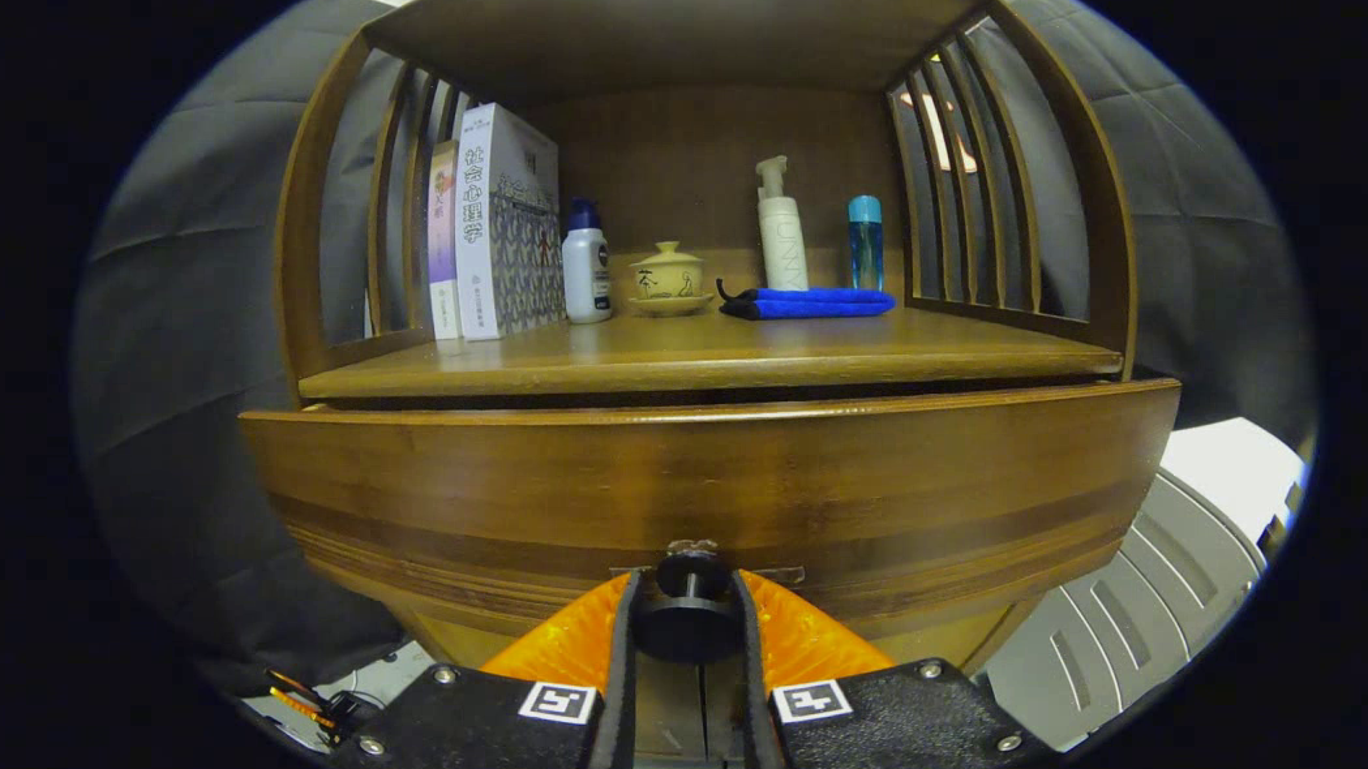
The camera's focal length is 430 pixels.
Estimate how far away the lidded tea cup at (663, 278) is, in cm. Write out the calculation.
Physical size ≈ 6.5 cm
Edges: (633, 278), (702, 278)
Apparent size = 702 − 633 = 69 px
Distance from the camera = focal length × physical size ÷ apparent size = 430 × 6.5 ÷ 69 = 40.5 cm
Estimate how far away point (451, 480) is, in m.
0.15
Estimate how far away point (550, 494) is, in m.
0.15
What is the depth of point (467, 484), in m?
0.15
